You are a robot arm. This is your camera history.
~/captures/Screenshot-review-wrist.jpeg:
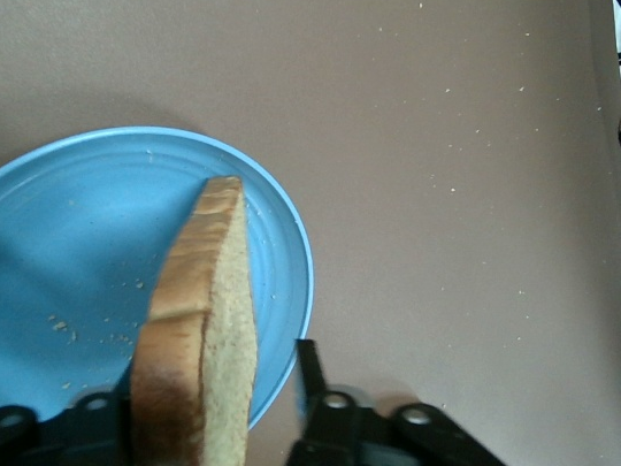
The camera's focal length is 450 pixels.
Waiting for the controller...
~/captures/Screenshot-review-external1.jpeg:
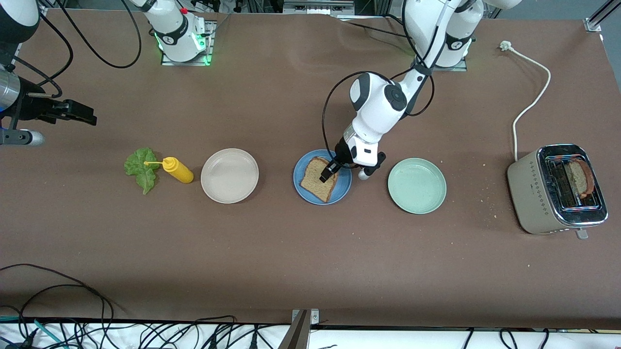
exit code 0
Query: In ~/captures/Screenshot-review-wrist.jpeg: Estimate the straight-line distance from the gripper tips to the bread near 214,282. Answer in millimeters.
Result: 45
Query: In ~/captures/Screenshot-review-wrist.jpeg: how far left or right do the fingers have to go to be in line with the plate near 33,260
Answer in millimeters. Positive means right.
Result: -87
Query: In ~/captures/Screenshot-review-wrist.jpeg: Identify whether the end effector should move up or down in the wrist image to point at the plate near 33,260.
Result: up
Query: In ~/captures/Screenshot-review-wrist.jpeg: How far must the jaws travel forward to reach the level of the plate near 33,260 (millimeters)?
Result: 32
